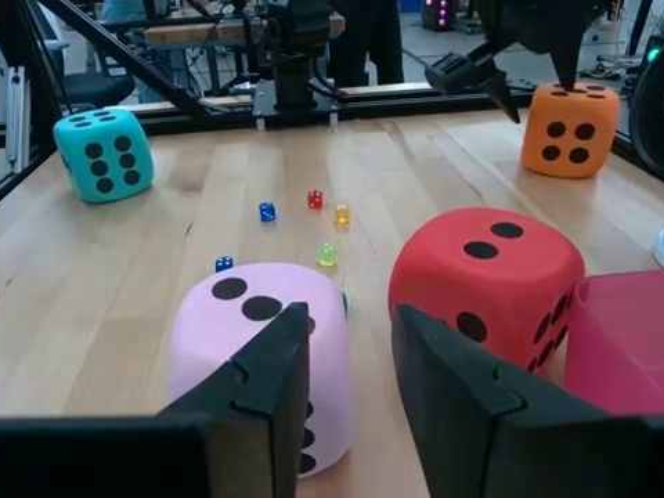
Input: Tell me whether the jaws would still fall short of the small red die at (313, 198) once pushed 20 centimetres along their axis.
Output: yep
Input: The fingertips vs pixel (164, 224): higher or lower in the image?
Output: In the image, the fingertips appear lower than pixel (164, 224).
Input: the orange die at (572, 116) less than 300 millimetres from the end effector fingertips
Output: nope
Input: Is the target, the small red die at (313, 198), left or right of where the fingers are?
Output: That's left.
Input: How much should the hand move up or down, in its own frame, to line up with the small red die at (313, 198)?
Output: It's 5.7 centimetres down in the gripper's frame.
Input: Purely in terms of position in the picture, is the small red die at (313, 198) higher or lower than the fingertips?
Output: In the picture, the small red die at (313, 198) appears higher than the fingertips.
